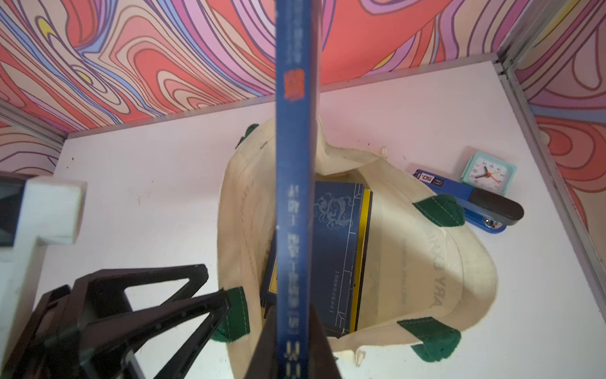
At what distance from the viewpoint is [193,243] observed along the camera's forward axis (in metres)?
0.457

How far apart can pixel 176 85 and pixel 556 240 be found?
79.4cm

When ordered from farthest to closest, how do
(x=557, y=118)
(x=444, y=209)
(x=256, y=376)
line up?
(x=557, y=118) → (x=444, y=209) → (x=256, y=376)

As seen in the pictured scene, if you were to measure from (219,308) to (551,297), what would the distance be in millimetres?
470

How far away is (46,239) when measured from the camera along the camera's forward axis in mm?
117

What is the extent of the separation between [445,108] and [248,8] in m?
0.431

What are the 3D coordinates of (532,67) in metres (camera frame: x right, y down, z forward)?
(0.426, -0.211, 0.430)

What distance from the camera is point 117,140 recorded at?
593mm

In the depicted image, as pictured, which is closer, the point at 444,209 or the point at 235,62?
the point at 444,209

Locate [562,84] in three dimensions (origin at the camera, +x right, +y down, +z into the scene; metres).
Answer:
(0.425, -0.161, 0.380)

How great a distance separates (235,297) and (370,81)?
520 millimetres

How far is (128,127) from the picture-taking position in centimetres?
61.3

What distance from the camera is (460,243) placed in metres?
0.248

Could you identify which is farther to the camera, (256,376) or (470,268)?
(470,268)

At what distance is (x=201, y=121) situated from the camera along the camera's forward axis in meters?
0.568

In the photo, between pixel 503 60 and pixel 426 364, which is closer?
pixel 426 364

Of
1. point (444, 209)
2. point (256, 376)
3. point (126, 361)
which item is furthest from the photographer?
point (444, 209)

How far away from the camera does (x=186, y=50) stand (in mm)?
465

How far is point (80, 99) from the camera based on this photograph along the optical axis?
555mm

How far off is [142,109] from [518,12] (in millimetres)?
858

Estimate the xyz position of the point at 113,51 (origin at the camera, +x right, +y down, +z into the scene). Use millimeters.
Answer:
(-396, -269, 458)

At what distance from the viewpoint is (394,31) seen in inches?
17.92

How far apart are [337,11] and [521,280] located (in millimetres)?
521
